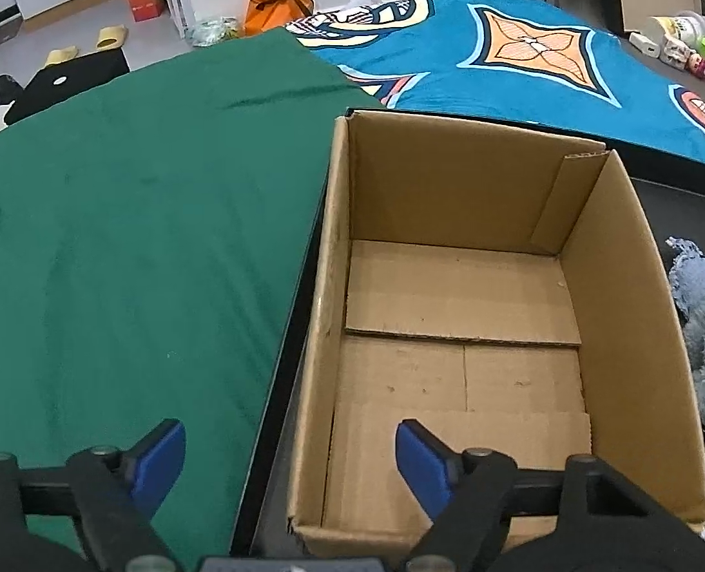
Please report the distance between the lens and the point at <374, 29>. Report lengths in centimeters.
52.2 centimeters
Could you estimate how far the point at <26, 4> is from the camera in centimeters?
176.9 centimeters
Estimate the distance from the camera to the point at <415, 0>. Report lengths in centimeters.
56.1 centimeters
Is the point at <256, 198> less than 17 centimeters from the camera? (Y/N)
N
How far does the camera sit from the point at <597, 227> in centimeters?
24.2 centimeters
